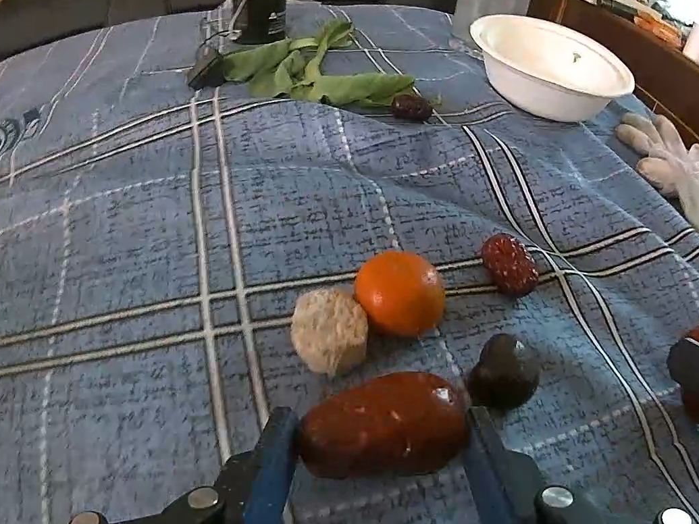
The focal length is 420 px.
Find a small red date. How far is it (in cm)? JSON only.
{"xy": [509, 265], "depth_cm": 16.6}
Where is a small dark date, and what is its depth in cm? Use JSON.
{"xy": [411, 108], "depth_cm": 25.2}
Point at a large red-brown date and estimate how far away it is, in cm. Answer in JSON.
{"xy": [383, 425], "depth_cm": 10.5}
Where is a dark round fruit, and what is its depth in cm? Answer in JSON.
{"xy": [502, 373], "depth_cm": 13.3}
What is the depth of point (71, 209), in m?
0.159
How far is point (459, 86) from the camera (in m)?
0.305
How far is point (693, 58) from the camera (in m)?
0.492
